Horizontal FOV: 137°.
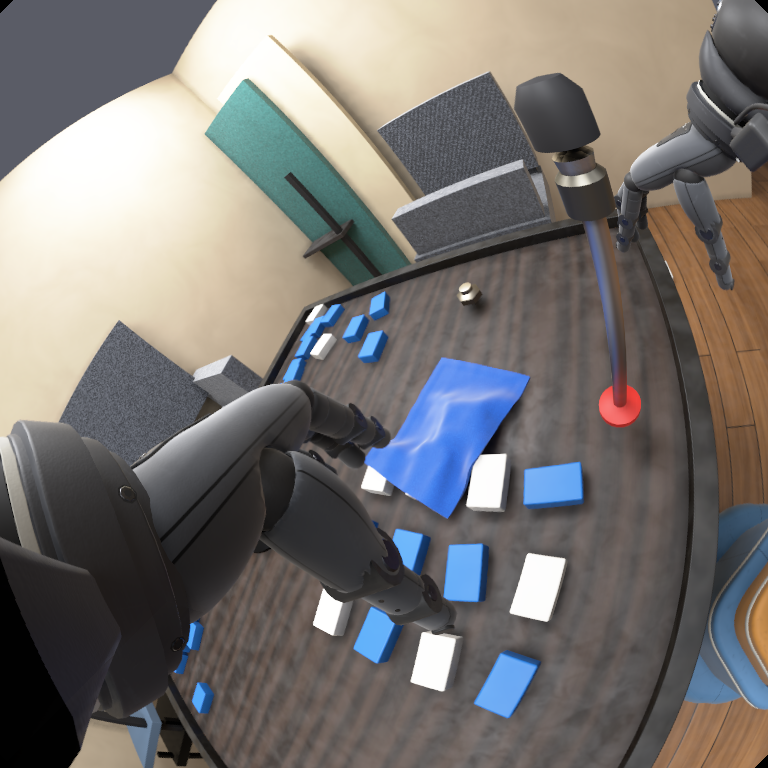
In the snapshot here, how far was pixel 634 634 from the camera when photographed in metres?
0.199

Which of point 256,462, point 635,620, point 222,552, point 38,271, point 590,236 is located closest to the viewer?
point 222,552

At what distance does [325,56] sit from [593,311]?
201.8 cm

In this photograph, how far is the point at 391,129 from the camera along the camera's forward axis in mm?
1252

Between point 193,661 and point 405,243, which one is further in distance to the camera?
point 405,243

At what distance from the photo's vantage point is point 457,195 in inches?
41.81

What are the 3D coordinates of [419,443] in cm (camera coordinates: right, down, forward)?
(6.0, 10.1, 53.6)

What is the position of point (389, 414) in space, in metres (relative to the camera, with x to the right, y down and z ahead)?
(0.011, 0.061, 0.643)

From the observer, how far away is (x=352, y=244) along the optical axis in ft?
6.474

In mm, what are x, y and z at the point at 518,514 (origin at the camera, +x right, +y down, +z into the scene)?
(180, 175, 381)

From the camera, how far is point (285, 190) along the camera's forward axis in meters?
1.875

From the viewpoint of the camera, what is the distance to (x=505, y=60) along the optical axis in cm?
95.3

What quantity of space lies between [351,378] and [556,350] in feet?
1.594

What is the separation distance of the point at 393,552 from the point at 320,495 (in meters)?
0.040

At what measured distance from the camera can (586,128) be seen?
106 millimetres

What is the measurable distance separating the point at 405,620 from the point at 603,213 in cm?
23.8

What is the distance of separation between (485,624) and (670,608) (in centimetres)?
23.3

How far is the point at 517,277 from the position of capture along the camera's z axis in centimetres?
63.7

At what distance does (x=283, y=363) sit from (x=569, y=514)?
1.005m

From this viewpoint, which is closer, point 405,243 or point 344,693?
point 344,693

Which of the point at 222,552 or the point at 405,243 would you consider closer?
the point at 222,552

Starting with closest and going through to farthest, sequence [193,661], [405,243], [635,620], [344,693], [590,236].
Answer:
[590,236] < [635,620] < [344,693] < [193,661] < [405,243]

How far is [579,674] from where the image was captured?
20.7 cm
